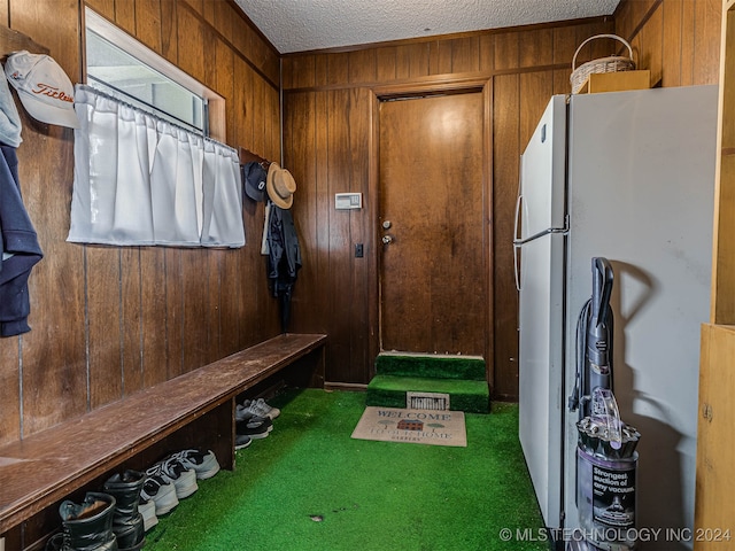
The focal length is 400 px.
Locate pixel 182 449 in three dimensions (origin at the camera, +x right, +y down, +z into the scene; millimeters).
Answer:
(-966, 906, 2090)

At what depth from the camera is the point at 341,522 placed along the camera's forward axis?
1.62 meters

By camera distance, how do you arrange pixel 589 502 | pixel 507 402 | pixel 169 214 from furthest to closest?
pixel 507 402, pixel 169 214, pixel 589 502

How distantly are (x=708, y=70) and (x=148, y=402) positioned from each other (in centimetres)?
281

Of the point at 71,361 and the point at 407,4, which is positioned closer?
the point at 71,361

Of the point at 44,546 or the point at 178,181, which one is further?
the point at 178,181

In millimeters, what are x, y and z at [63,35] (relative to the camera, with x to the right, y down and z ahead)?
(-1163, -921, 1536)

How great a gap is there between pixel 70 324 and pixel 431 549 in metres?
1.62

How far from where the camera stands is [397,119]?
3215 millimetres

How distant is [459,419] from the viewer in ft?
8.65

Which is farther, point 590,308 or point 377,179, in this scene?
point 377,179

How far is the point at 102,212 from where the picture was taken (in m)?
1.65

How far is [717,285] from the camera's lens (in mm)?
1122

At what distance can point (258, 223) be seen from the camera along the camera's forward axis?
117 inches

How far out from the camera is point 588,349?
4.27ft

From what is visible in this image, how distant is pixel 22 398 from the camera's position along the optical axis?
1.39 meters

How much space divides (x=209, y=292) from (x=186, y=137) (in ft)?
2.90

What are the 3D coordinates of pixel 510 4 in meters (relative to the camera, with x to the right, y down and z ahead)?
(0.93, -1.77, 2.62)

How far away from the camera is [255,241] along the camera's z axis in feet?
9.65

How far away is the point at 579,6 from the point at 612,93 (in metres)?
1.85

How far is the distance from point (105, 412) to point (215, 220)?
117cm

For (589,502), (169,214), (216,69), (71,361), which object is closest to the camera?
(589,502)

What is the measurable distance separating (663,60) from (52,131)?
2856mm
